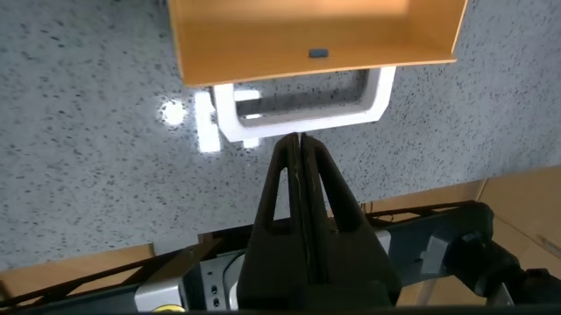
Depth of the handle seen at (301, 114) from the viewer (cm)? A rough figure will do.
24 cm

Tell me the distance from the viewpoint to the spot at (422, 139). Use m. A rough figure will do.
0.32 m

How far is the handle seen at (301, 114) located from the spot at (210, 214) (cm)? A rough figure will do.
14 cm

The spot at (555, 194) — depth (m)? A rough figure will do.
1.38 m

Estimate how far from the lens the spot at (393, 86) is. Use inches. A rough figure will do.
11 in

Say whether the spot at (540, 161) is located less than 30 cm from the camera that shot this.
No

